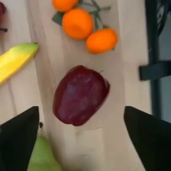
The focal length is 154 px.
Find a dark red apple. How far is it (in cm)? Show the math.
Location: (80, 95)
Edge pixels: (62, 121), (95, 71)
Apparent size = √((95 − 62)² + (121 − 71)²) = 60 px
Physical size ≈ 7.9 cm
Distance = focal length × physical size ÷ apparent size = 154 × 7.9 ÷ 60 = 20.3 cm
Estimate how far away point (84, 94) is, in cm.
19.1
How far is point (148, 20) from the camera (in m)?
0.243
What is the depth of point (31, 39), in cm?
23.3
